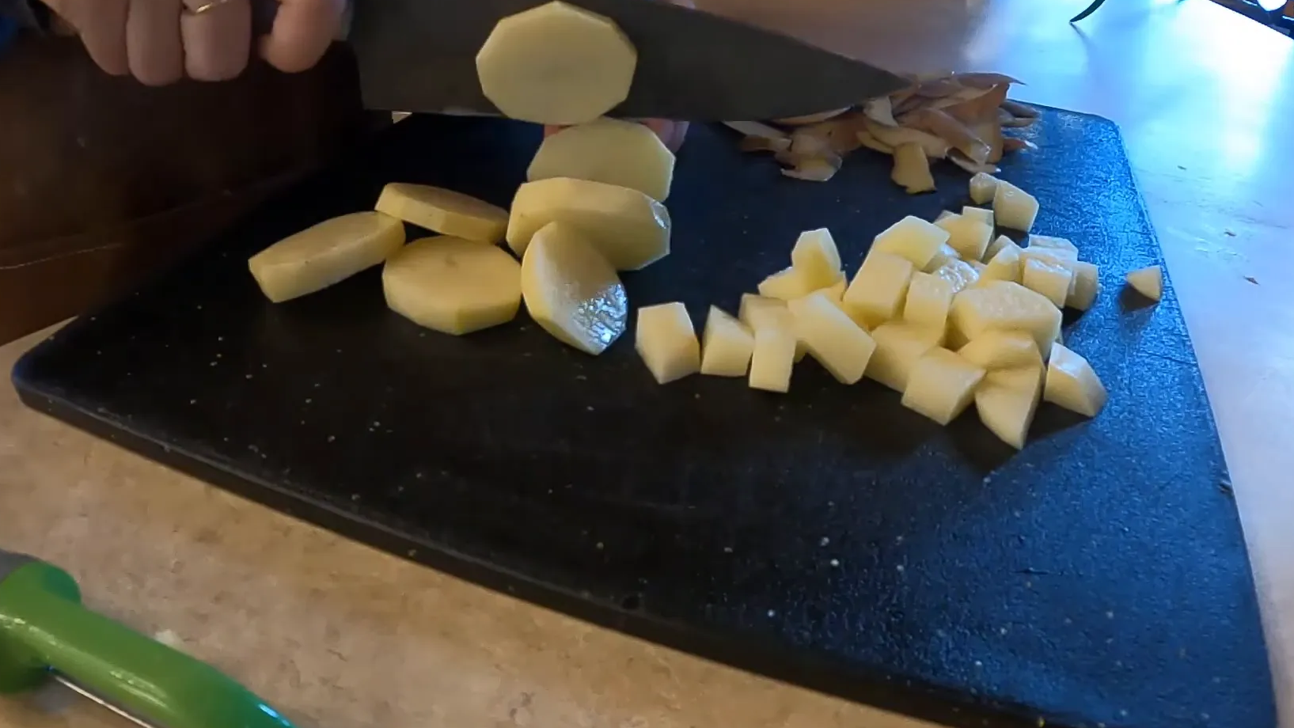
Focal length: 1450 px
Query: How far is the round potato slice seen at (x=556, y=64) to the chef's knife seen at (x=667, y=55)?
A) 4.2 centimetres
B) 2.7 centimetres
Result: A)
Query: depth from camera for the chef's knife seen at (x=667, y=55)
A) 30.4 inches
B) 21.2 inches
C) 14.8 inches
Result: B)
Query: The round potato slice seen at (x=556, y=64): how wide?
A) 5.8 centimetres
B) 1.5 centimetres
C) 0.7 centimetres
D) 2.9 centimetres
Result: A)
